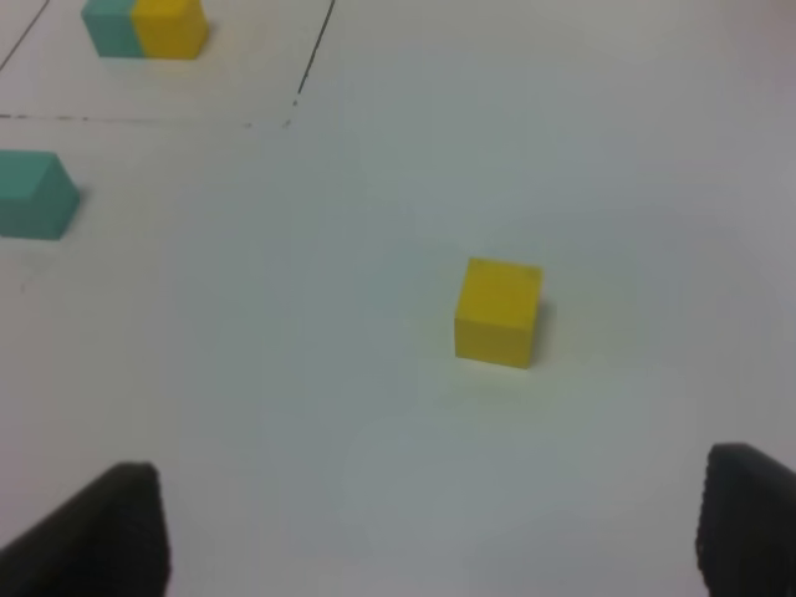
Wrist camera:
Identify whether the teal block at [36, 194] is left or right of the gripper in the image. left
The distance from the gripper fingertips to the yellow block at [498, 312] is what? around 27.3 cm
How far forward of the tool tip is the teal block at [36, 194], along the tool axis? around 35.9 cm
